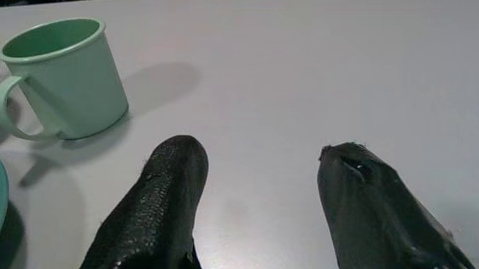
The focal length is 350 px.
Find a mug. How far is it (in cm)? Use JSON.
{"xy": [64, 78], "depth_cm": 27.6}
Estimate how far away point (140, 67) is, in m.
0.421
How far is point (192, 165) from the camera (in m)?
0.084
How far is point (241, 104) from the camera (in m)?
0.339
